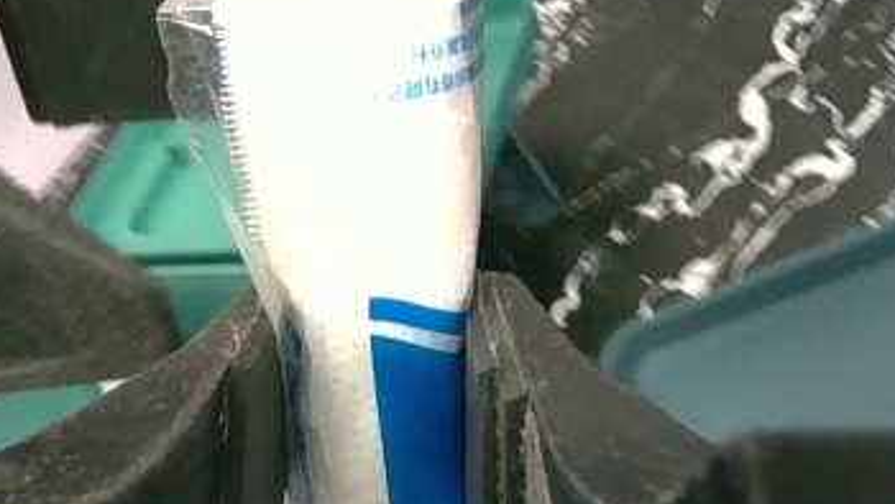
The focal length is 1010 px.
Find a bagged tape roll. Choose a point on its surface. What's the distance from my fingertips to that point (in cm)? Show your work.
Where the fingertips would meet: pixel (381, 289), depth ≈ 14.9 cm
Bagged tape roll: pixel (346, 70), depth ≈ 11.0 cm
Ahead = object depth - fingertip depth = 11.0 - 14.9 = -3.9 cm
Right of the fingertips ≈ -0.2 cm
Down from the fingertips ≈ -2.8 cm
Straight-line distance = sqrt(ahead^2 + right^2 + down^2) = sqrt((-3.9)^2 + (-0.2)^2 + (-2.8)^2) = 4.8 cm
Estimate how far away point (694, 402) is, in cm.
41.5
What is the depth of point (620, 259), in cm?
46.5
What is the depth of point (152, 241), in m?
0.456
